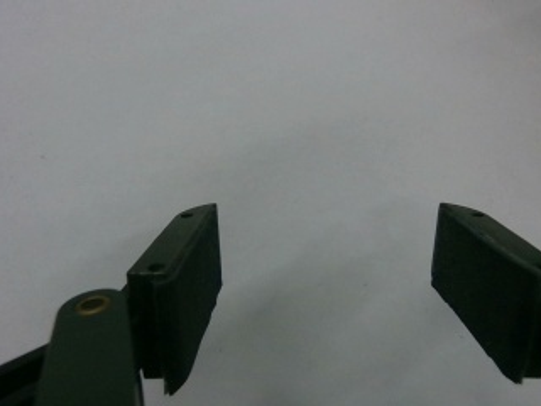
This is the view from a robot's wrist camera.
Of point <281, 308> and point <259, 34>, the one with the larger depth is point <259, 34>.
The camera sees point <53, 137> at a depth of 6.6 inches.
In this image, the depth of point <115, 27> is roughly 8.0 inches.
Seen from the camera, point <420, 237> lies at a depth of 5.4 inches.
